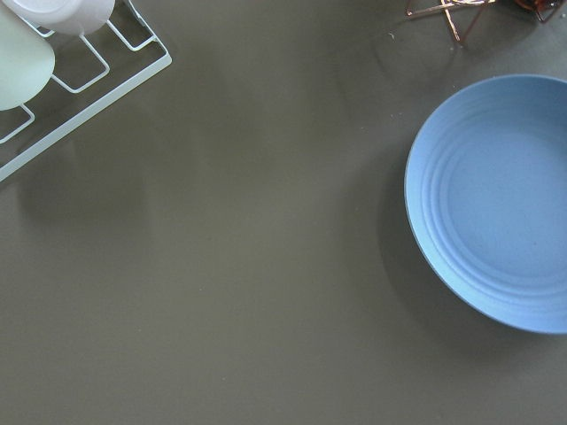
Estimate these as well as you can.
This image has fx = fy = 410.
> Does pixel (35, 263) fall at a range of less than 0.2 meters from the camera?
No.
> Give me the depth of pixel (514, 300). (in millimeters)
Roughly 348 millimeters.
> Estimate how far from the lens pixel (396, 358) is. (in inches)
Roughly 14 inches.
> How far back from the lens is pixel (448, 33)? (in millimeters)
Roughly 414 millimeters.
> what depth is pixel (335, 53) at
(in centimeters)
Roughly 41 centimeters.
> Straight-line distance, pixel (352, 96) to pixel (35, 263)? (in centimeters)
Roughly 34 centimeters.
